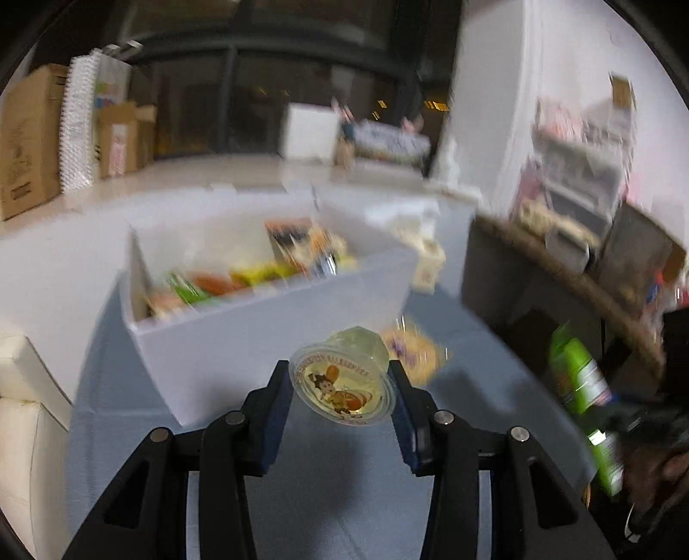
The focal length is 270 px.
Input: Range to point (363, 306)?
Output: About 258 millimetres.
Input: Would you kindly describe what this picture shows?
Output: A black two-fingered gripper holds a small clear cup with a cartoon-printed lid above a blue-grey table, where an open white box holds colourful packages.
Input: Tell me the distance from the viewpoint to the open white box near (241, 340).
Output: About 180 millimetres.
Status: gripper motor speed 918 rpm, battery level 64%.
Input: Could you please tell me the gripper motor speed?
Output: The gripper motor speed is 918 rpm.
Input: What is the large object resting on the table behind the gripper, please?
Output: An open white box
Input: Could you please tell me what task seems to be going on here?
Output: Picking up and moving packaged items
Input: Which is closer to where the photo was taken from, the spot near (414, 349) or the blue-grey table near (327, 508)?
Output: The blue-grey table.
